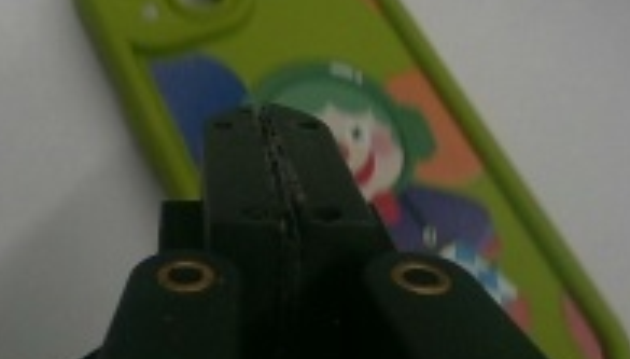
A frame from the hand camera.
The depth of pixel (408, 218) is 161 mm.
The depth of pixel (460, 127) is 174 mm.
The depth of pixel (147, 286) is 68 mm.
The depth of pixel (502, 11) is 209 mm.
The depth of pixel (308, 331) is 81 mm.
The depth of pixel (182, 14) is 165 mm.
